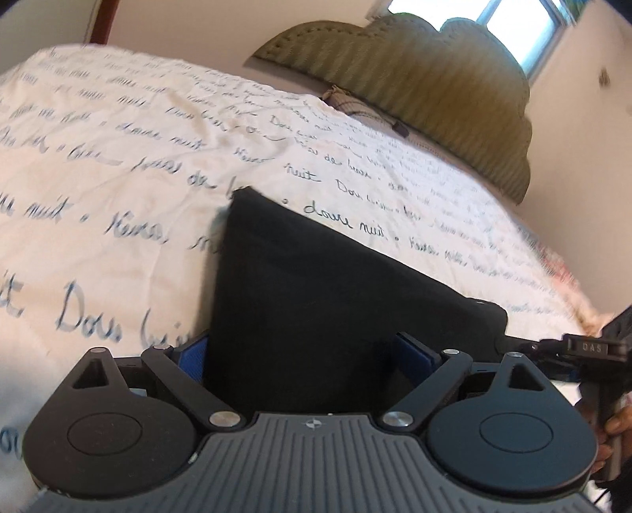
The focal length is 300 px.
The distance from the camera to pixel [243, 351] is 5 inches.
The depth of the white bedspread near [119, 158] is 7 inches.
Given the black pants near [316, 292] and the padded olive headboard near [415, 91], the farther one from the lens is the padded olive headboard.
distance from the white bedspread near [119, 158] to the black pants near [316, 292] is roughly 7 inches
